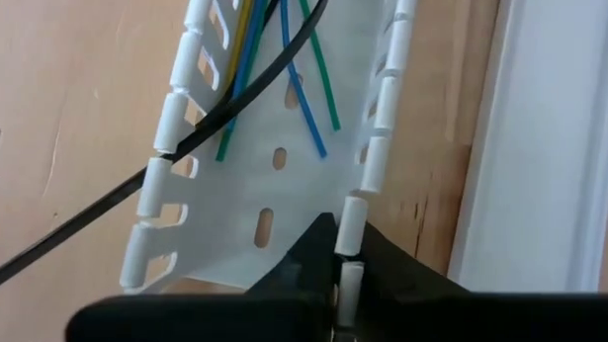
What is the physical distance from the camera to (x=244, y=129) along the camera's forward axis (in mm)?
118

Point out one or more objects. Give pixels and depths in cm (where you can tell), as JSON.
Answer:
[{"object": "duct", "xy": [349, 219], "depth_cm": 8.1}, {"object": "black cable", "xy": [94, 211]}]

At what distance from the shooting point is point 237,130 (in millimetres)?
118

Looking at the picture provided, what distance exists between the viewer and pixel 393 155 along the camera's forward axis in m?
0.124

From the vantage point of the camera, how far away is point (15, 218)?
0.111m

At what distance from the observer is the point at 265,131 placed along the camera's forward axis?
0.391ft

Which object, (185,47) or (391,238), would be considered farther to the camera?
(391,238)

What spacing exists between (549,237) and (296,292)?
0.122 metres

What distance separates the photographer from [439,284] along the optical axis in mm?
60

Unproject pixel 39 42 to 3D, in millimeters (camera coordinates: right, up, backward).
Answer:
(-97, 47, -117)

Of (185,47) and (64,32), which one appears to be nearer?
(185,47)

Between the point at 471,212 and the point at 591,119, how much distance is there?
0.068 metres

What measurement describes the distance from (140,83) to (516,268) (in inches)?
6.33

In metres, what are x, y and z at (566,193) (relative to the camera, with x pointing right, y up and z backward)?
(0.108, -0.009, -0.129)

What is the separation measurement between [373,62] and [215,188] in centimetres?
7.8

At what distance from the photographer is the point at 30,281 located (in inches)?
4.32

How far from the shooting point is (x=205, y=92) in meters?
0.101
